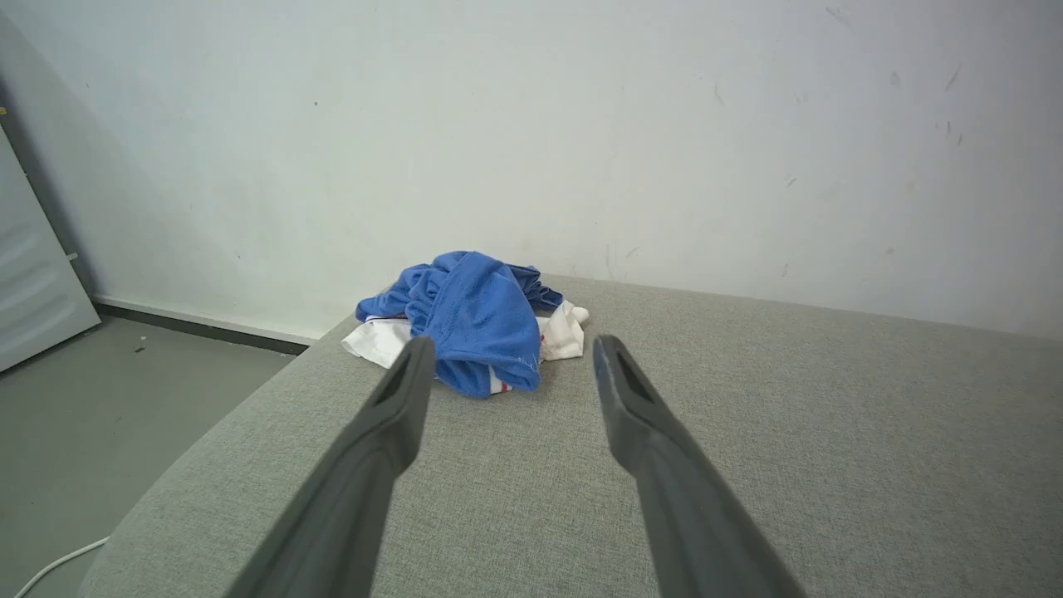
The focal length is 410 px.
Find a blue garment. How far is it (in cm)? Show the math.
Pixel: (467, 297)
Edges: (439, 377), (473, 251)
Apparent span = sqrt((473 - 439)^2 + (377 - 251)^2) = 131 px
True span: about 10.7 cm
Depth = focal length * true span / apparent span = 410 * 10.7 / 131 = 33.5 cm
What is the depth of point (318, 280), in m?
0.902
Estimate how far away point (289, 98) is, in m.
0.715
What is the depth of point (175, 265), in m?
1.026
